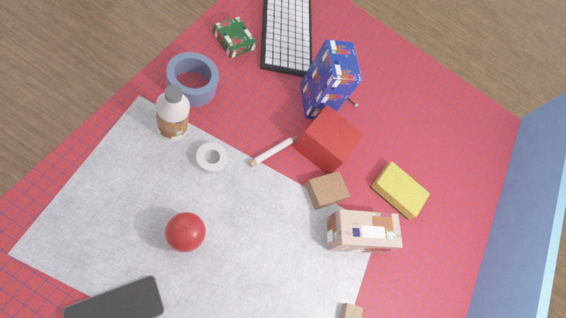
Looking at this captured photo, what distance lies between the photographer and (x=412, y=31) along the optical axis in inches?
85.85

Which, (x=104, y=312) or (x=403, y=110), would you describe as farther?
(x=403, y=110)

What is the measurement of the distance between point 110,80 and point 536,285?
153.6cm

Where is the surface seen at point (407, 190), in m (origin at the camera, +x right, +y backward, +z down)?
(0.276, -0.837, 0.070)

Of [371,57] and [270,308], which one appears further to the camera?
[371,57]

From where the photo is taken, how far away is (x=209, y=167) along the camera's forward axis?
741mm

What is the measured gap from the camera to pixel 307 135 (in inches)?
30.39

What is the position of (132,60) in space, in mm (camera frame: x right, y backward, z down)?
(-635, -1592, -418)

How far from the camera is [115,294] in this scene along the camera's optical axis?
2.031 feet

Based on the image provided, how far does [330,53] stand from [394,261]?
0.455 m

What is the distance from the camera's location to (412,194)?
2.749ft

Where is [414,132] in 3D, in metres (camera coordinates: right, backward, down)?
(0.335, -0.956, -0.067)

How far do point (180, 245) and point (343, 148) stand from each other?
37.2 centimetres

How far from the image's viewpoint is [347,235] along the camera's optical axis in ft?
2.339

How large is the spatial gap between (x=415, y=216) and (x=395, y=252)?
9.1cm

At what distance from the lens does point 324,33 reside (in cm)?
100.2

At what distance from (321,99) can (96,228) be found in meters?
0.498

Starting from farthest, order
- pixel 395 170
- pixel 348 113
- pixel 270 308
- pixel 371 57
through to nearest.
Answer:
pixel 371 57 → pixel 348 113 → pixel 395 170 → pixel 270 308

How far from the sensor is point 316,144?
2.540 feet

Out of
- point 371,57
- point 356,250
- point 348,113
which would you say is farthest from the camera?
point 371,57

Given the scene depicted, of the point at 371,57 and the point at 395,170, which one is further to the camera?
the point at 371,57

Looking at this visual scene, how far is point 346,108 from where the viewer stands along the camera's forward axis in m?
0.923

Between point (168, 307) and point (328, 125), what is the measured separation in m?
0.460
